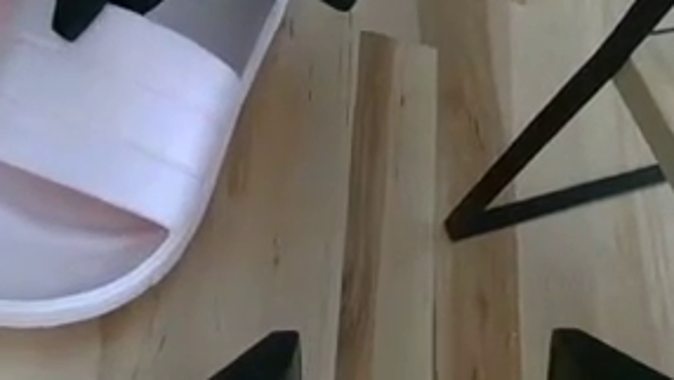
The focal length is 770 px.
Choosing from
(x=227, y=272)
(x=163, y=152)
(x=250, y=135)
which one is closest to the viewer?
(x=163, y=152)

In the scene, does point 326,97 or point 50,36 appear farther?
point 326,97

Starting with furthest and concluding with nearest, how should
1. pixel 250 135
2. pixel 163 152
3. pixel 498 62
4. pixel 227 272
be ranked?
1. pixel 498 62
2. pixel 250 135
3. pixel 227 272
4. pixel 163 152

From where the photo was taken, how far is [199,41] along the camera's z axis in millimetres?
377

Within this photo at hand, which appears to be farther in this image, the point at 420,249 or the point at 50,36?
the point at 420,249

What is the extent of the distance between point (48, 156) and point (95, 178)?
1.9 centimetres

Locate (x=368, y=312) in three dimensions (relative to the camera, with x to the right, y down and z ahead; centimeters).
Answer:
(1.5, 5.6, 34.4)

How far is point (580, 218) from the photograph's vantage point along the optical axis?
39.7 centimetres

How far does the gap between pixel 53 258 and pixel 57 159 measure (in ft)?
0.134

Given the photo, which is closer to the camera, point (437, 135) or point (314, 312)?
point (314, 312)

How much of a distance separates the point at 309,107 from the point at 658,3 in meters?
0.196

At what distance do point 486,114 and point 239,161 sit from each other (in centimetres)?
14.0

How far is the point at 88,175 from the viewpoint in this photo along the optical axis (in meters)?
0.291

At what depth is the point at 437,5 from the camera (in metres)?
0.445

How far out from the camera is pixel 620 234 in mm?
398

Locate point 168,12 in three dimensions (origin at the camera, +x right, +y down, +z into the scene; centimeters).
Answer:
(-8.2, -8.6, 38.2)

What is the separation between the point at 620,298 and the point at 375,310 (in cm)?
13.1

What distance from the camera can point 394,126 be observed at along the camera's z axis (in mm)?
396

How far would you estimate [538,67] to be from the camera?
0.441m

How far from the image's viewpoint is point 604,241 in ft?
1.290

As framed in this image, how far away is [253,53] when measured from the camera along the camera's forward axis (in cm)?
37.2

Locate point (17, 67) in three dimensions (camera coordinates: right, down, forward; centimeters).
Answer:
(-12.2, -4.7, 30.0)

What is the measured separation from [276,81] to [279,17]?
0.033 meters
